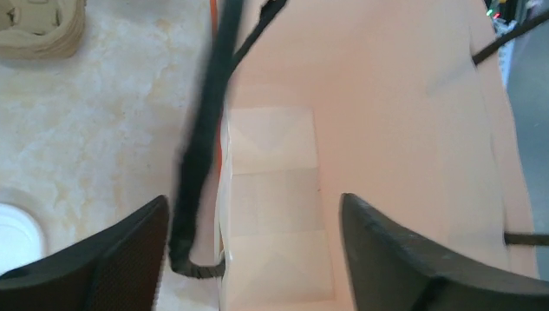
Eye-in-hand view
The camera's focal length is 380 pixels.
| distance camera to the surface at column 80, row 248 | 9.0 centimeters. |
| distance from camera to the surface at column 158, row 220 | 13.3 centimeters. |
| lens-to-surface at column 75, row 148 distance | 38.0 centimeters. |
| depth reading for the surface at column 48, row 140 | 37.8 centimeters. |
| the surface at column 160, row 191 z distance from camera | 38.5 centimeters. |
